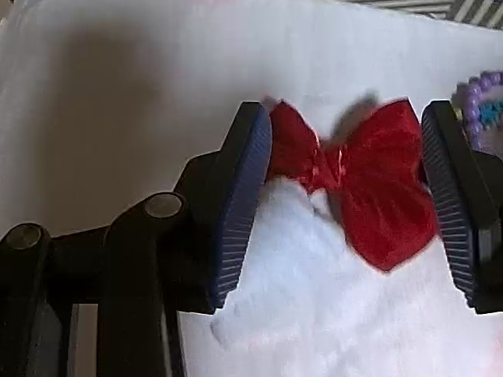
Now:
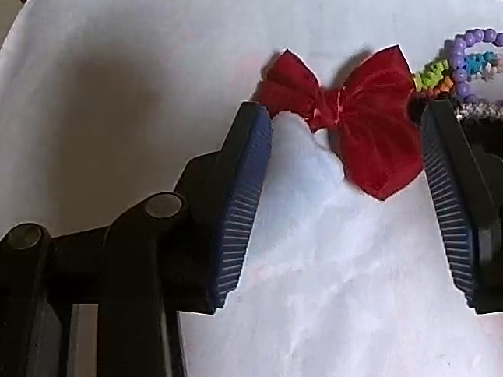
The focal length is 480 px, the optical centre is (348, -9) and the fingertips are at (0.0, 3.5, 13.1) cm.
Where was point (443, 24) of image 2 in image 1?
[456, 64]
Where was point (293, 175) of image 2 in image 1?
[291, 249]
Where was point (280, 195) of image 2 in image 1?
[276, 269]
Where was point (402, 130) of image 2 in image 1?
[411, 197]
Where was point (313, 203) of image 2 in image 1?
[312, 276]
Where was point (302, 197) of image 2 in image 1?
[300, 272]
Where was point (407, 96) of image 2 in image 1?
[417, 158]
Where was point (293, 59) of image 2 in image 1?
[290, 112]
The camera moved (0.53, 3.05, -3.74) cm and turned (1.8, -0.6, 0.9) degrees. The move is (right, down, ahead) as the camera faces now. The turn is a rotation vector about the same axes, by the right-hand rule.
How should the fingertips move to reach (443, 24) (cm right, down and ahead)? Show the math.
In image 1: (456, 64)
Lens distortion: small
Without the rotation = (456, 64) rotated by (-1.8, 0.6, -0.9) degrees = (463, 78)
Disparity in y = 78 - 24 = 54 px
Pixels from centre = 78 - (-9) = 87 px
Depth = (focal length × move down - pixels from centre × move ahead) / disparity = (480 × 3.05 - 87 × (-3.74)) / 54 = (1464 - (-325.38)) / 54 = 1789.38 / 54 = 33.1 cm
Right of the camera = (x - centre x) × depth / focal length = (443 - 348) × 33.1 / 480 = 6.6 cm
Down from the camera = (y - centre y) × depth / focal length = (24 - (-9)) × 33.1 / 480 = 2.3 cm
Offset = (right, down, depth) - fingertips = (6.6, 2.3, 33.1) - (0.0, 3.5, 13.1) = (6.6, -1.2, 20.0) cm
Is that point where the fingertips would close? no
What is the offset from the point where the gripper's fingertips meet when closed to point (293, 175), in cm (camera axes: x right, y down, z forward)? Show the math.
In image 1: (291, 249)
Lens distortion: too large to triangulate
Estimated depth ≈ 22.4 cm
Right of the camera ≈ -2.7 cm
Down from the camera ≈ 9.1 cm
Offset = (right, down, depth) - fingertips = (-2.7, 9.1, 22.4) - (0.0, 3.5, 13.1) = (-2.7, 5.6, 9.3) cm
Is that point where the fingertips would close? no
